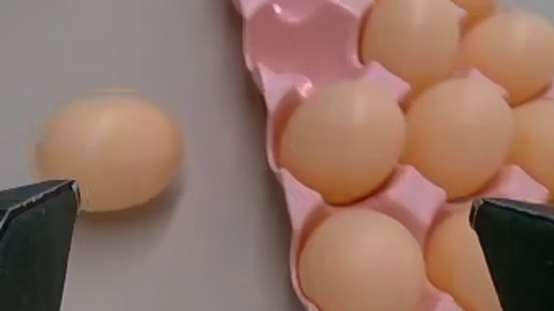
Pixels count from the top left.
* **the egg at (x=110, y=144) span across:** 4.8 centimetres.
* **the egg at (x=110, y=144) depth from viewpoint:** 20.5 centimetres.
